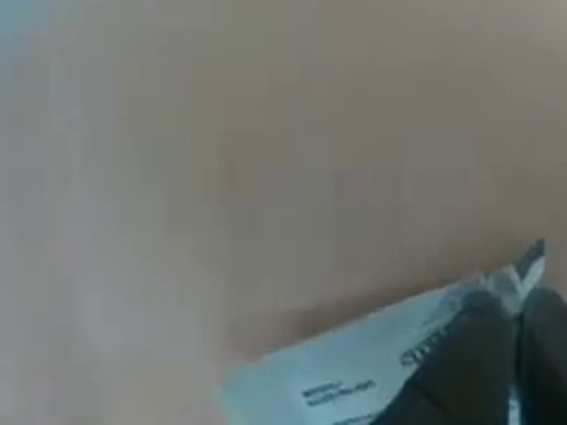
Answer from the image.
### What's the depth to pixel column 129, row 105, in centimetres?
roughly 10.3 centimetres

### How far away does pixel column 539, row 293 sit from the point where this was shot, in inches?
roughly 3.9 inches

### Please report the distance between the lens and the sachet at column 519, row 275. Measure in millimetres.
roughly 102 millimetres

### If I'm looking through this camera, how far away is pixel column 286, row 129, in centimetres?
roughly 10.0 centimetres

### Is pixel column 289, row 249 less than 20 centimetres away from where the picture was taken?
yes

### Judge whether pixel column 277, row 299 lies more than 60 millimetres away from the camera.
yes

